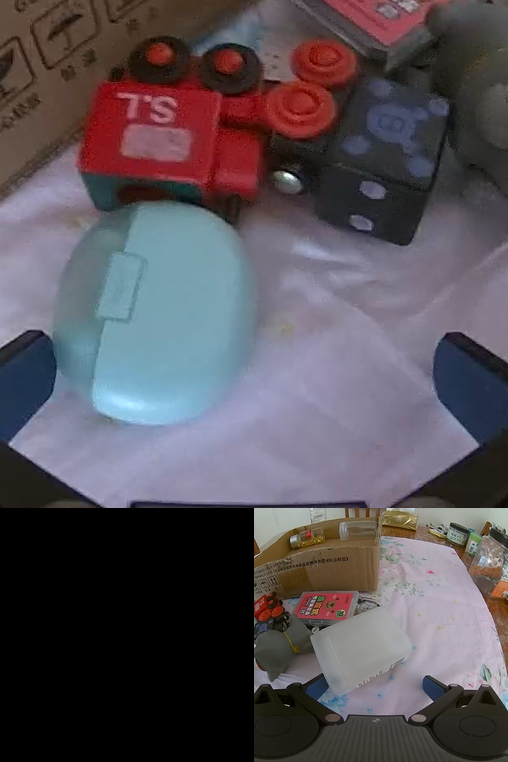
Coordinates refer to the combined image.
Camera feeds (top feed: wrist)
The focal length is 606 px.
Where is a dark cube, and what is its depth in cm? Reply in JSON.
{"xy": [385, 153], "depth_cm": 15.0}
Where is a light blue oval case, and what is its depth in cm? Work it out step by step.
Position in the image: (158, 316)
Edge pixels: (57, 295), (254, 331)
Apparent size = √((254 − 57)² + (331 − 295)²) = 200 px
True size ≈ 4.9 cm
Distance = focal length × true size / apparent size = 606 × 4.9 / 200 = 14.8 cm
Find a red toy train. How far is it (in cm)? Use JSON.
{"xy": [165, 137], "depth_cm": 15.8}
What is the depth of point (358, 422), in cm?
14.5
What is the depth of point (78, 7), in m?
0.15
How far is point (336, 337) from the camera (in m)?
0.16
